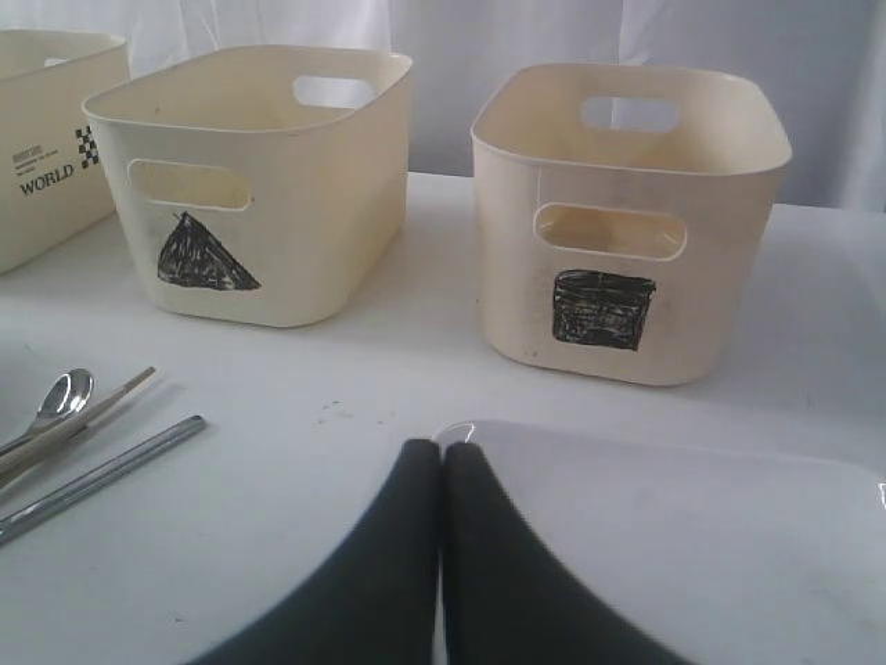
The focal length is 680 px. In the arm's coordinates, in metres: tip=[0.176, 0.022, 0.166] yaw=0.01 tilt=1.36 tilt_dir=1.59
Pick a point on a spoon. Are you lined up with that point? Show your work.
Spoon: at (69, 395)
Where the gripper would land, going straight down: below the picture
Gap right in the picture ≈ -0.223 m
Gap up in the picture ≈ 0.232 m
Picture right, in the arm's axes = (cos(yaw), sin(yaw)) = (cos(0.01), sin(0.01)) = (1.000, 0.010)
Picture up, in the arm's axes = (-sin(yaw), cos(yaw)) = (-0.010, 1.000)
Move = gap right · picture right + gap up · picture up = -0.223 · (1.000, 0.010) + 0.232 · (-0.010, 1.000) = (-0.225, 0.230) m
Target = tip + move = (0.176, 0.022) + (-0.225, 0.230) = (-0.049, 0.252) m
Length of the move = √((-0.225)² + 0.230²) = 0.322 m
Lined up (within 0.02 m)? 0.322 ≥ 0.02, so no
